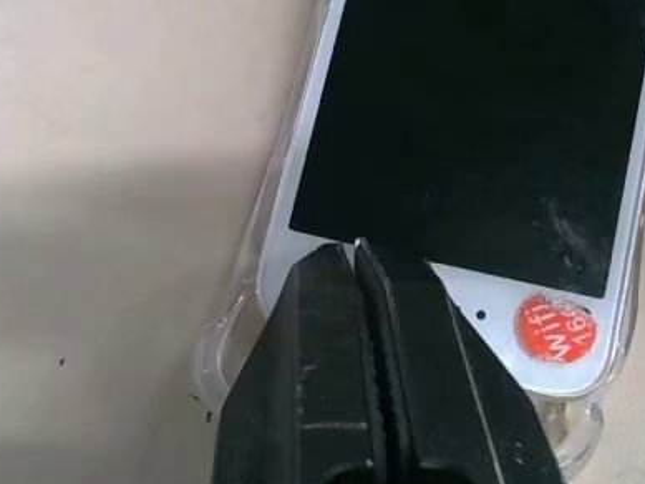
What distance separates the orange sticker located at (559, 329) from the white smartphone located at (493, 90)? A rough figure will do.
4 centimeters.

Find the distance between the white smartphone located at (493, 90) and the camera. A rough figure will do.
10 centimeters.

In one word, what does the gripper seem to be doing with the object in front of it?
Grasping

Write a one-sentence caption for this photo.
A black gripper reaches over a white device with a dark screen, lying in a clear case on a pale surface.

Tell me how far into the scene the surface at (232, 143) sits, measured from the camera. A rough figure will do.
11 centimeters.

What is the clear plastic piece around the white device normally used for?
Protecting it from damage

